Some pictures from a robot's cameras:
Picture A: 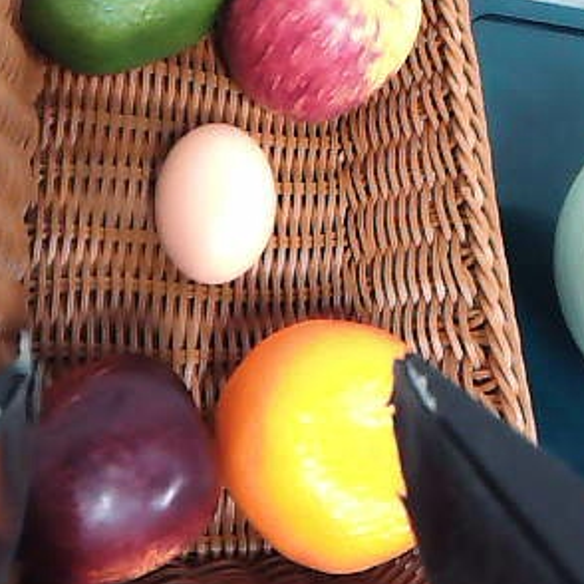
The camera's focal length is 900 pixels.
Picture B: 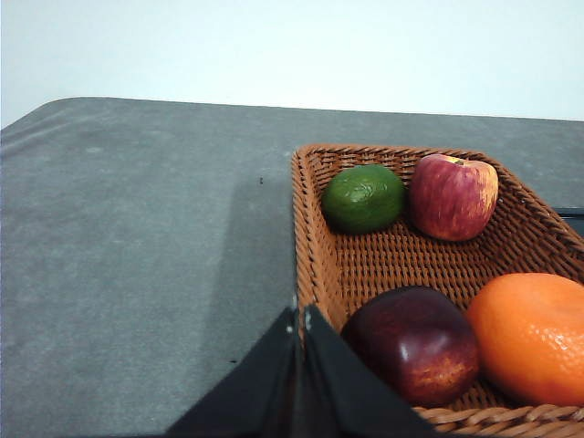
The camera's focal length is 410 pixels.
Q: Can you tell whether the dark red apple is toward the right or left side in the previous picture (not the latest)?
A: Left.
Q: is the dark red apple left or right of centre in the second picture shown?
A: Right.
